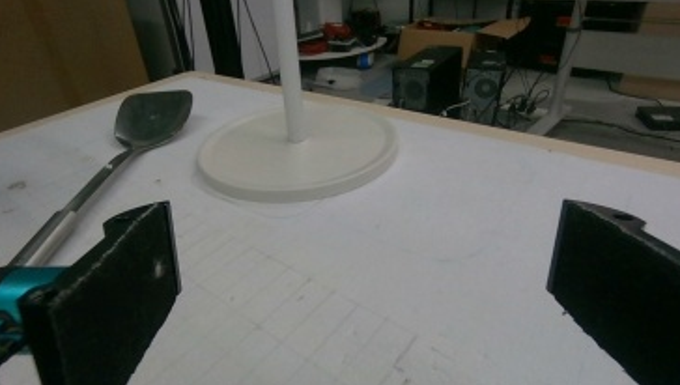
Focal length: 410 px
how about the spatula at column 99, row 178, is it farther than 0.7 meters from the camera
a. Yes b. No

b

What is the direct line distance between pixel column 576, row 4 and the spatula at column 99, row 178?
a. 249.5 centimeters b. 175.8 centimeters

b

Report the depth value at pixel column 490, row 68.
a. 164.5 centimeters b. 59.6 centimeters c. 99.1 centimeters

a

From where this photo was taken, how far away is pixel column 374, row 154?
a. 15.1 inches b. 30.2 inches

a

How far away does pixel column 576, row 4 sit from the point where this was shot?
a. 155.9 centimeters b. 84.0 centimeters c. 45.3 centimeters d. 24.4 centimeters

a

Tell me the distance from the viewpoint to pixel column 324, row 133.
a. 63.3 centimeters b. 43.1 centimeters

b

